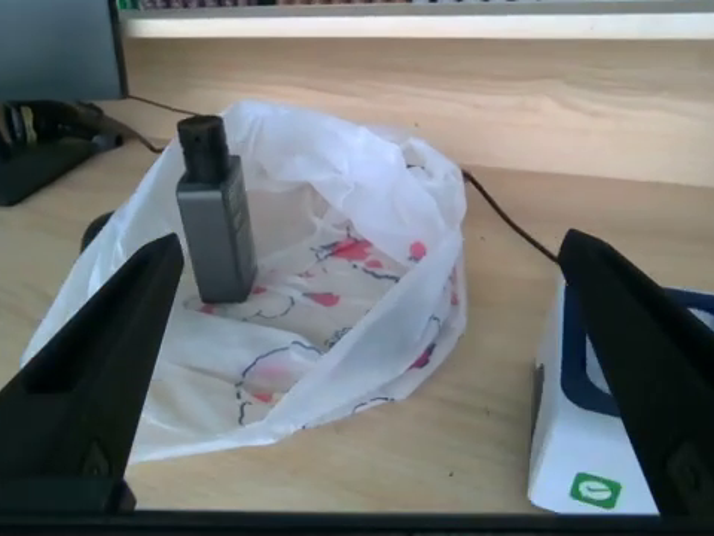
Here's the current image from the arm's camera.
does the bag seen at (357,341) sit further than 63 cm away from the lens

nope

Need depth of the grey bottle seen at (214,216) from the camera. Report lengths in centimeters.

The grey bottle seen at (214,216) sits about 33.6 cm away.

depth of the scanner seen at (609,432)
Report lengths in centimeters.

The camera is 21.1 cm from the scanner seen at (609,432).

